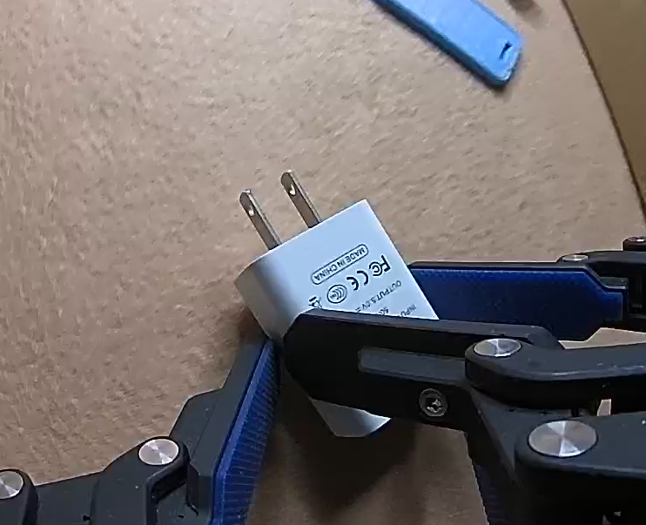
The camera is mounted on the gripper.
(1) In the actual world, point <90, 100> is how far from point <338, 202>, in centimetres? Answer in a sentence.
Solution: Point <90, 100> and point <338, 202> are 8.0 cm apart.
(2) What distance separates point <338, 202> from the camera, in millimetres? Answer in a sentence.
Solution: From where the picture was taken, point <338, 202> is about 157 mm away.
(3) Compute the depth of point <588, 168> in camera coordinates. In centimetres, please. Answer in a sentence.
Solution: The distance from the camera to point <588, 168> is 20.3 cm.
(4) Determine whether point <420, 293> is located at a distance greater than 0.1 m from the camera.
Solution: yep
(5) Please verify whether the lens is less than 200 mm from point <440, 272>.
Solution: yep
